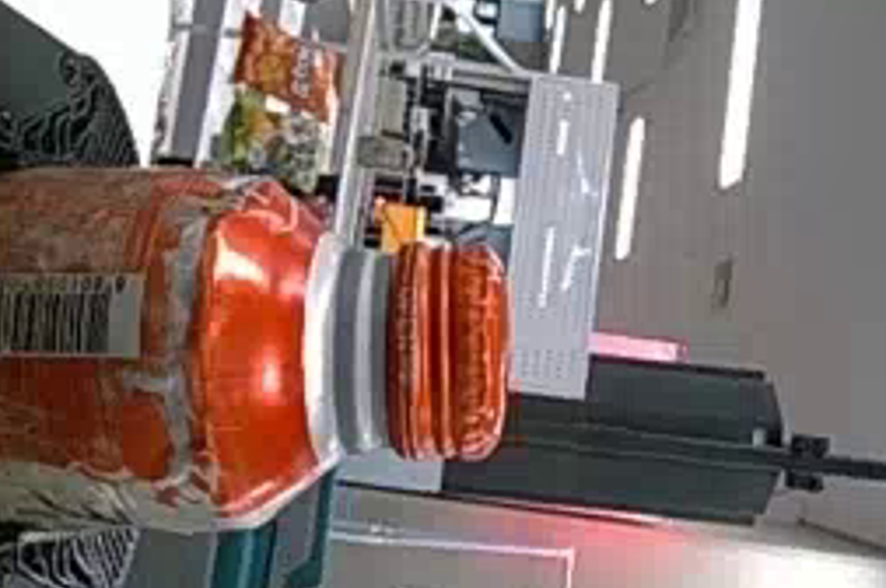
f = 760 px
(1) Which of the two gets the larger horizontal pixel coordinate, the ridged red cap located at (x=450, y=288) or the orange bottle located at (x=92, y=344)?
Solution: The ridged red cap.
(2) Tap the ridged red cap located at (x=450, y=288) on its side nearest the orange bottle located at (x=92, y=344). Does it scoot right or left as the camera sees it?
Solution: Right.
